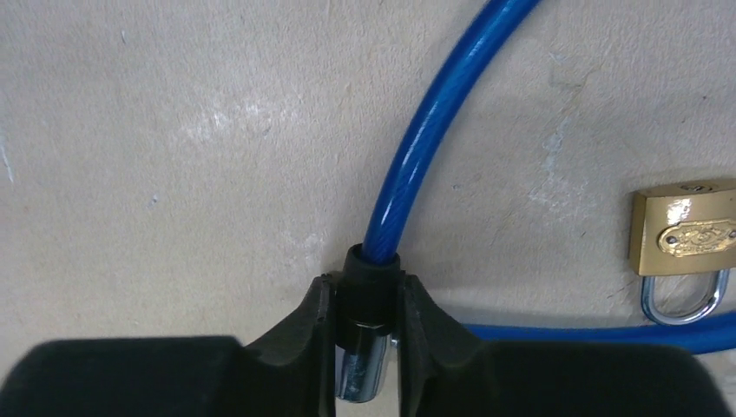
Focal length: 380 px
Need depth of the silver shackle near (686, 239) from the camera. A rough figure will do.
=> 13 centimeters
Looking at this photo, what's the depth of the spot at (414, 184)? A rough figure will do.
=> 13 centimeters
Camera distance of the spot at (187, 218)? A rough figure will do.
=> 15 centimeters
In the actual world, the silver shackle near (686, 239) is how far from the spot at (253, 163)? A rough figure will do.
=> 16 centimeters
